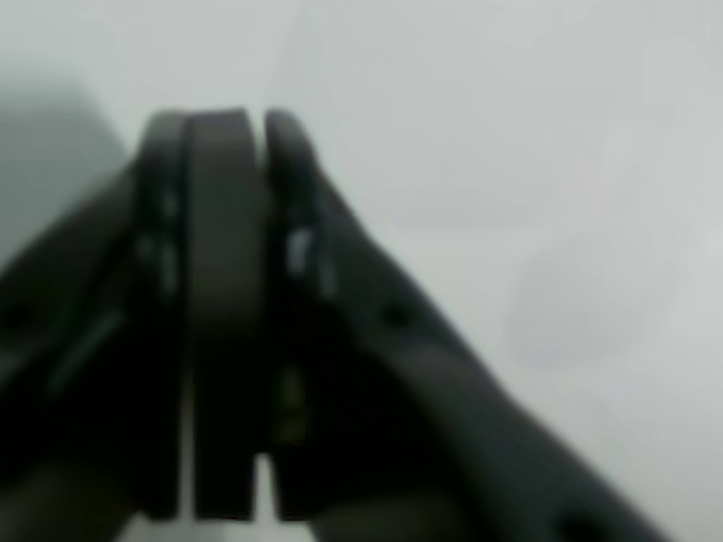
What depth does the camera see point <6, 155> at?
About 15.0 cm
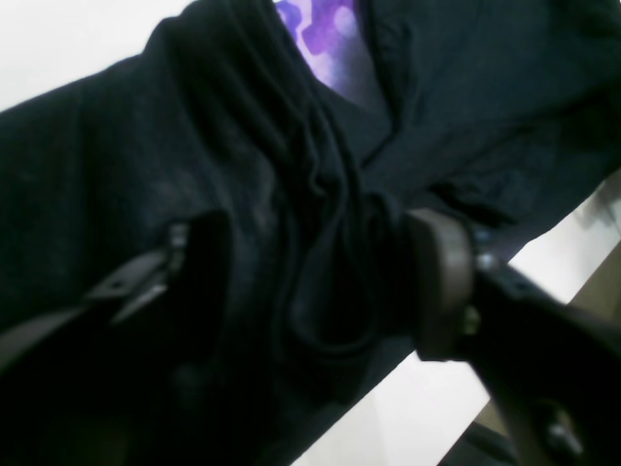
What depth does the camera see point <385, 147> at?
About 15.7 cm
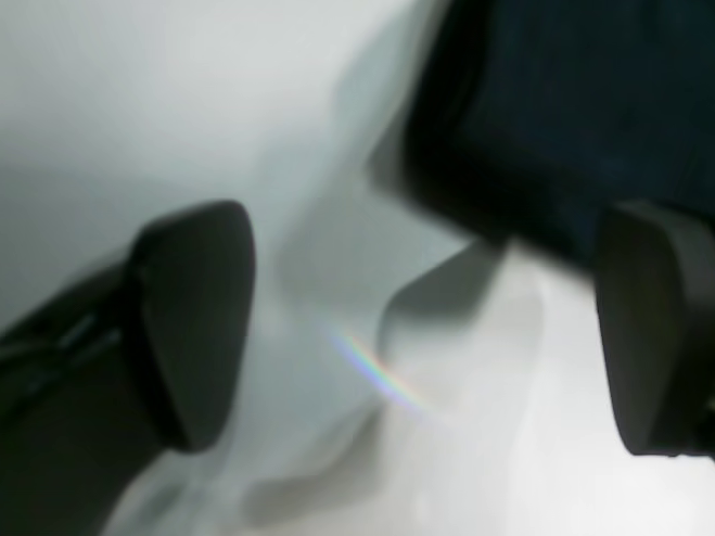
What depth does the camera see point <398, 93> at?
About 15.3 cm
